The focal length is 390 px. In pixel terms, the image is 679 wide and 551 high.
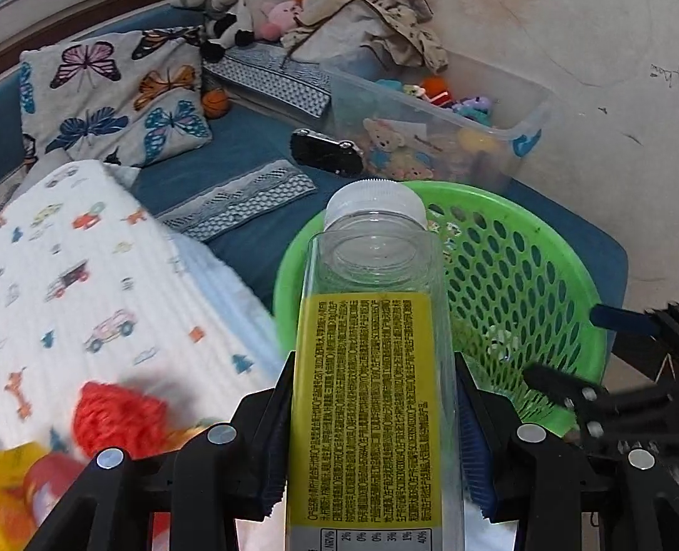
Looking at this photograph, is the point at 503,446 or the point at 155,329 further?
the point at 155,329

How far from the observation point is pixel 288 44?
88.8 centimetres

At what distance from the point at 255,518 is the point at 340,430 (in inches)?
1.14

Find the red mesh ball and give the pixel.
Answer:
(120,419)

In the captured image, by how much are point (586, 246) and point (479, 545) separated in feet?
2.485

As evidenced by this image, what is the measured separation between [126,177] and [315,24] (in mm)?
681

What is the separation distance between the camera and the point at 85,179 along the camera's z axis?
15.44 inches

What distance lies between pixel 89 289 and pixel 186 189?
620mm

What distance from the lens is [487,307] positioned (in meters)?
0.426

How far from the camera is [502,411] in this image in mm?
83

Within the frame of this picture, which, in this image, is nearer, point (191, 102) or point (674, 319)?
point (674, 319)

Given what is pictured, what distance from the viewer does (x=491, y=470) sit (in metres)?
0.068

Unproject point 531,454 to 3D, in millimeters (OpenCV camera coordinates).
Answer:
(38, 37, 66)

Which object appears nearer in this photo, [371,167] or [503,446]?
[503,446]

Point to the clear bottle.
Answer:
(373,403)

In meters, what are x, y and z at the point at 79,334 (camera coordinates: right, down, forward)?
(-0.215, 0.049, 0.263)

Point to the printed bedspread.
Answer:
(29, 291)

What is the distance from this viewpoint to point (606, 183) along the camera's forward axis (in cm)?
70.8

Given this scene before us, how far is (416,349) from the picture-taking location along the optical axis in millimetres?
93

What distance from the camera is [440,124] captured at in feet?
2.037
